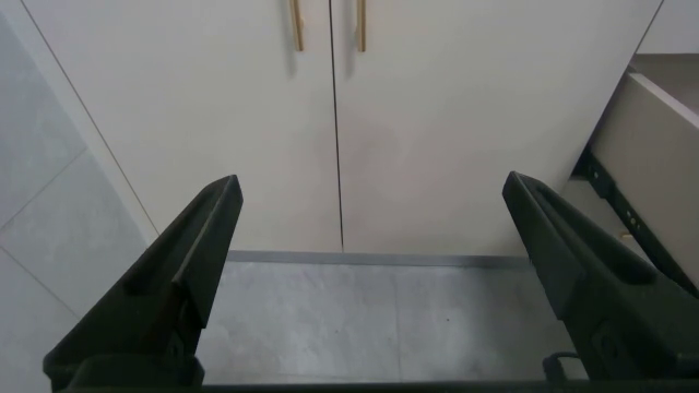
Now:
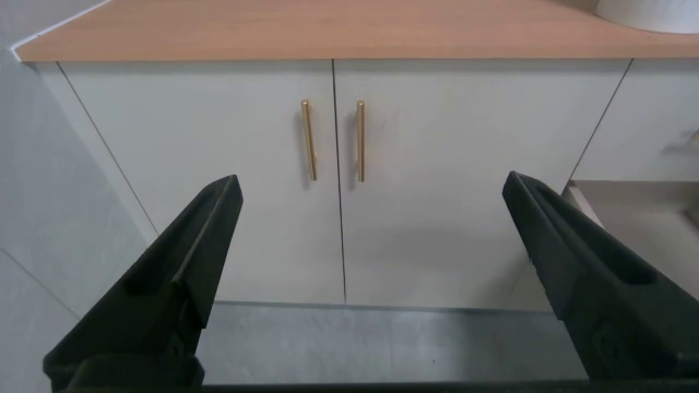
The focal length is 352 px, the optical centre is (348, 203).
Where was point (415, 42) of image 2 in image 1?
out of view
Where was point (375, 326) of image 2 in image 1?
[377, 282]
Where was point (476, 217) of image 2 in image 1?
[506, 119]
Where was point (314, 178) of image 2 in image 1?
[300, 48]
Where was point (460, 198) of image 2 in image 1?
[486, 87]
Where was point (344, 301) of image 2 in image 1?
[341, 249]
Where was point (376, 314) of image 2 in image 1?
[378, 270]
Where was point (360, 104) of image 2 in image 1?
out of view
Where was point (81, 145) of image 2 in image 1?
out of view
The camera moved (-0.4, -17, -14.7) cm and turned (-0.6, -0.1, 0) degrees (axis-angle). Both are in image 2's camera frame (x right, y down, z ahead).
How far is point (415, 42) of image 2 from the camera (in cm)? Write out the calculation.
Match in image 1: out of view, so can't triangulate
Depth: about 49.1 cm
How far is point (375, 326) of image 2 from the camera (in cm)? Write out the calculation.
Match in image 1: (377, 282)
Lens distortion: small
Without the rotation = (377, 282) rotated by (0.6, 0.1, 0) degrees = (378, 278)
Disparity in y = 278 - 326 = -48 px
Pixels from centre = 278 - 203 = 75 px
Depth = (focal length * move down - pixels from centre * move ahead) / disparity = (352 * (-17) - 75 * (-14.7)) / (-48) = (-5984 - (-1102.5)) / (-48) = -4881.5 / (-48) = 101.7 cm
